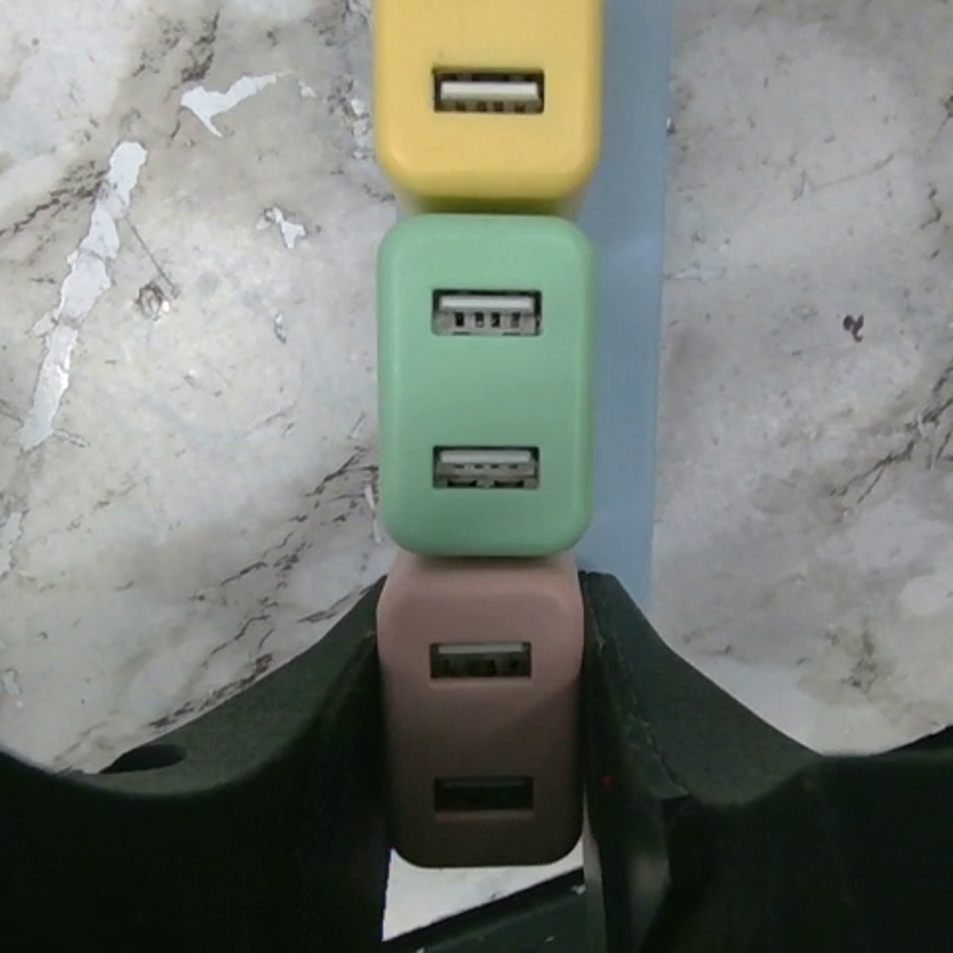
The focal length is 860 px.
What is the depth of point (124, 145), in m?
0.161
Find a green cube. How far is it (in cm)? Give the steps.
Position in the image: (487, 276)
Edge pixels: (486, 215), (486, 554)
Span in pixels = 554 - 215 = 339 px
Physical span ≈ 4.0 cm
Depth = focal length × physical span / span in pixels = 860 × 4.0 / 339 = 10.1 cm
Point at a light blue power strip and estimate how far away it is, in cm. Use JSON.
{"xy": [622, 217], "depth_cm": 14.0}
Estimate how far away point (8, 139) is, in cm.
16.0
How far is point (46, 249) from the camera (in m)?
0.164
